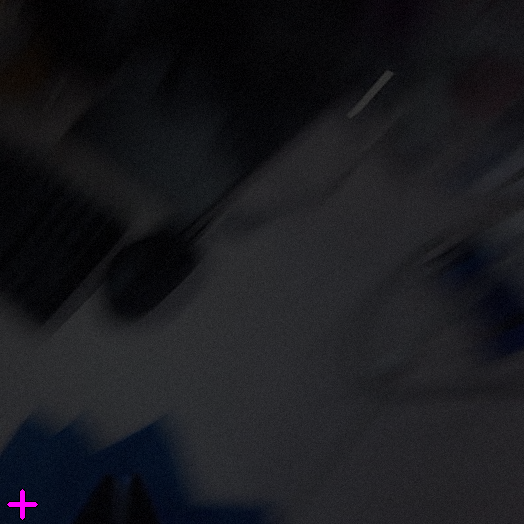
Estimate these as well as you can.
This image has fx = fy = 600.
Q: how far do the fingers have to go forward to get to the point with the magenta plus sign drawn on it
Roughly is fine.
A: about 24 centimeters
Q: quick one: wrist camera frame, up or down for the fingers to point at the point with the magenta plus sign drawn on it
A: down
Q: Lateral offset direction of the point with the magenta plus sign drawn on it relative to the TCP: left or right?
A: left
